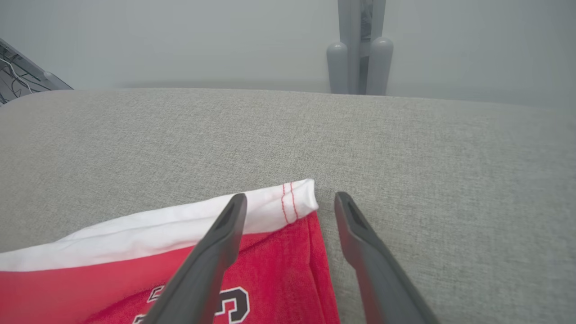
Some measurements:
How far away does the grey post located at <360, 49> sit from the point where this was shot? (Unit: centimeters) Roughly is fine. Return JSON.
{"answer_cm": 38}

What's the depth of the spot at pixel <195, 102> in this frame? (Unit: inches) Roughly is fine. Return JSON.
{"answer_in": 10}

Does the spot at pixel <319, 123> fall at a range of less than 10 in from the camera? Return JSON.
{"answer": true}

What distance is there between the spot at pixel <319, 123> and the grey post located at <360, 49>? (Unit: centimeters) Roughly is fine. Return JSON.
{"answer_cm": 28}

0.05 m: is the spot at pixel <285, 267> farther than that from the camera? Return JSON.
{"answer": true}

